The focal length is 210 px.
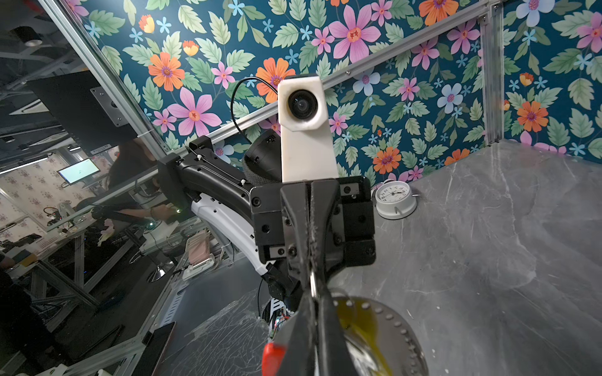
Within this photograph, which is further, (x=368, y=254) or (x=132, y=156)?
(x=132, y=156)

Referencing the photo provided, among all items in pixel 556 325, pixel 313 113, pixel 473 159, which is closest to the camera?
pixel 313 113

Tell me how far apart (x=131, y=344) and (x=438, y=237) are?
0.87 m

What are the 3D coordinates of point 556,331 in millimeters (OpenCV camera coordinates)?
(345, 204, 302)

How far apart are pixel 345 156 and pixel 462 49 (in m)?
0.47

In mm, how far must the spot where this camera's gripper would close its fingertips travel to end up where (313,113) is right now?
119

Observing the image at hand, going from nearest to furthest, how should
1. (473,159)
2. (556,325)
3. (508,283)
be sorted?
(556,325) → (508,283) → (473,159)

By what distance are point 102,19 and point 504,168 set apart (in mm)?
1105

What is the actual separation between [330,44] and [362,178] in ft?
1.80

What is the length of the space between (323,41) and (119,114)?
673 millimetres

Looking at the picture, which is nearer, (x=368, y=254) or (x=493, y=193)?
(x=368, y=254)

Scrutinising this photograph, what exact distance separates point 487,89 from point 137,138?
1171 mm

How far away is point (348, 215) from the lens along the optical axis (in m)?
0.18

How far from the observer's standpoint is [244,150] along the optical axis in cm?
67.5

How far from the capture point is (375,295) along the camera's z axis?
0.45 meters

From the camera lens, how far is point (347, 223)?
7.10 inches

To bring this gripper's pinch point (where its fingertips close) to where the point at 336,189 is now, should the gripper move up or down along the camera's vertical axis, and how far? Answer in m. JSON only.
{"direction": "up", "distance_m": 0.045}

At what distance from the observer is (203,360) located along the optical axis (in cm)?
48.4

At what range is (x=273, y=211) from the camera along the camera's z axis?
6.89 inches

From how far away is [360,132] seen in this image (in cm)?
71.0

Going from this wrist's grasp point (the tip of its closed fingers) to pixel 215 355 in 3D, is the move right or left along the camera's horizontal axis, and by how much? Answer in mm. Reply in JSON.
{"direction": "left", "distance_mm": 228}

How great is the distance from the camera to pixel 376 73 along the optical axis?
64.6 centimetres

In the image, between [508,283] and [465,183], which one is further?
[465,183]

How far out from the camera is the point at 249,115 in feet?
2.04

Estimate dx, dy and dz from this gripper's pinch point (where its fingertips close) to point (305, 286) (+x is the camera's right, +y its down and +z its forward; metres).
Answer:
(-0.003, -0.005, 0.002)

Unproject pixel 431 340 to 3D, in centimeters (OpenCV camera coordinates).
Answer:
(19.3, 25.0, 35.3)

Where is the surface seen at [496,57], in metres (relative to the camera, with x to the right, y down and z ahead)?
(0.549, -0.354, 0.643)
